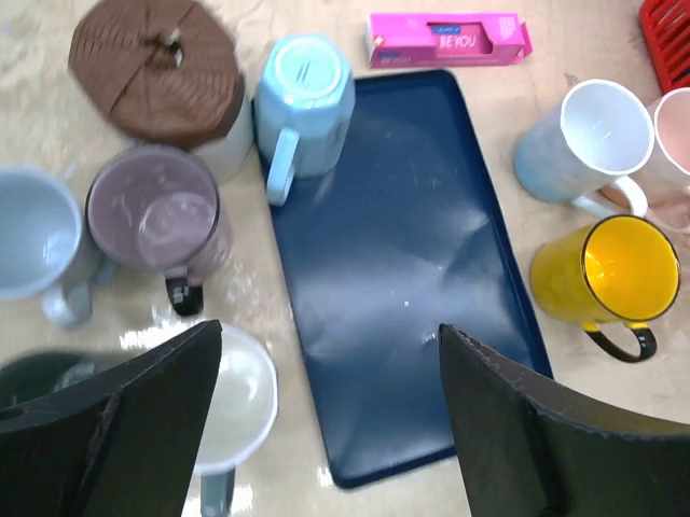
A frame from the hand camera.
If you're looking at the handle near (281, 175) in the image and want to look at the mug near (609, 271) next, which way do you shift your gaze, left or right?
right
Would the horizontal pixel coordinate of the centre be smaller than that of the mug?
yes
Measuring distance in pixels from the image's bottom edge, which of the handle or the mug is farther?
the handle
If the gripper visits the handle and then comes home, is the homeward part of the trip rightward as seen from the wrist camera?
yes
